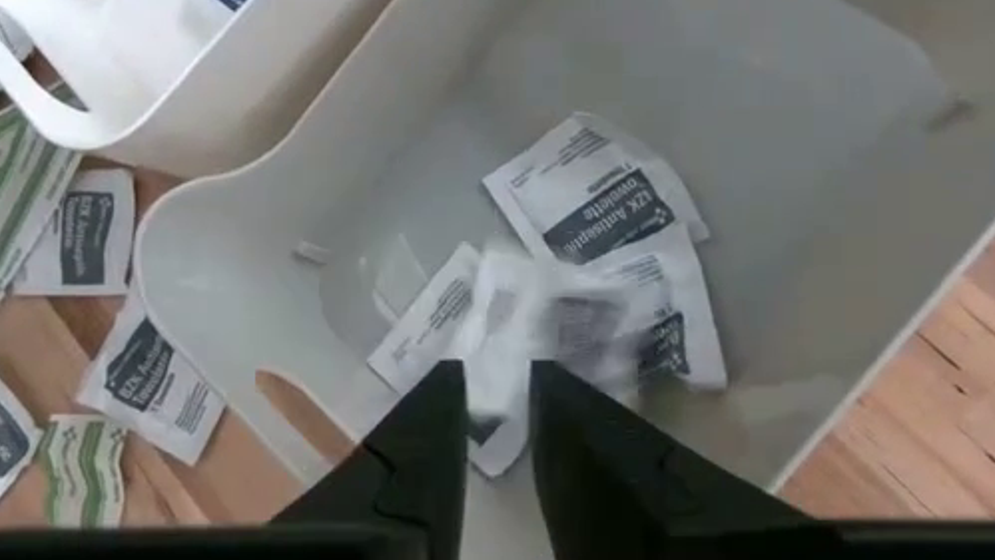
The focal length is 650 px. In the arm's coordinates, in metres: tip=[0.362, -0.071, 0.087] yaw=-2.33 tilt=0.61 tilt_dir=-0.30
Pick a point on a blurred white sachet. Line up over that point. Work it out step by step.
Blurred white sachet: at (561, 319)
Going straight down, the gripper lands at: (569, 383)
Error right in the image ≈ -0.001 m
Error up in the image ≈ 0.018 m
Image right, in the arm's axes = (cos(yaw), sin(yaw)) = (cos(-2.33), sin(-2.33)) = (-0.688, -0.725)
Image up, in the arm's axes = (-sin(yaw), cos(yaw)) = (0.725, -0.688)
Move = error right × image right + error up × image up = -0.001 × (-0.688, -0.725) + 0.018 × (0.725, -0.688) = (0.014, -0.012) m
Goal = tip + move = (0.362, -0.071) + (0.014, -0.012) = (0.376, -0.083) m
Length of the move = √(0.014² + (-0.012)²) = 0.018 m
Lined up before the move (within 0.02 m)? 0.018 < 0.02, so yes
